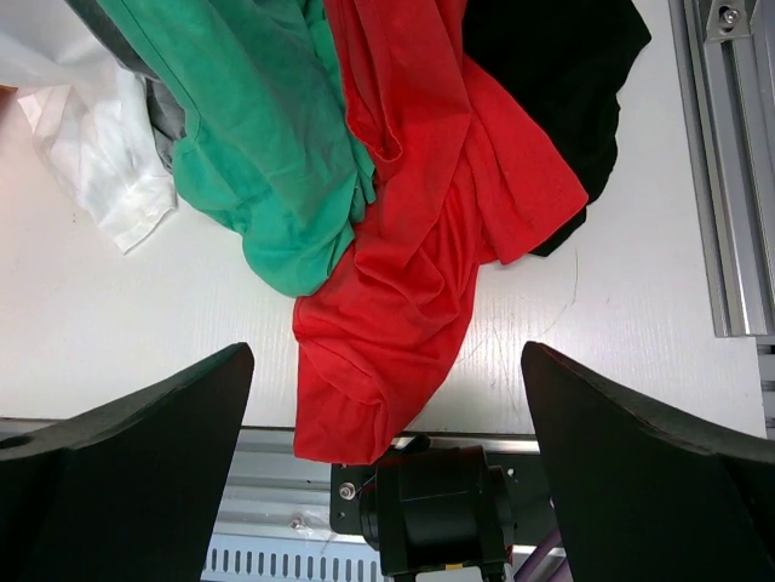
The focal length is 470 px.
- What's the remaining forward stroke to the red garment seen at (x=469, y=199) in centimeters?
- 21.6 centimeters
- The distance from the gripper fingertips to the green garment seen at (x=268, y=160) is what in centimeters?
- 20.3 centimeters
- what's the side-to-side gap from the fingers to the red garment seen at (x=469, y=199)
Answer in centimeters.
- Right by 6.5 centimeters
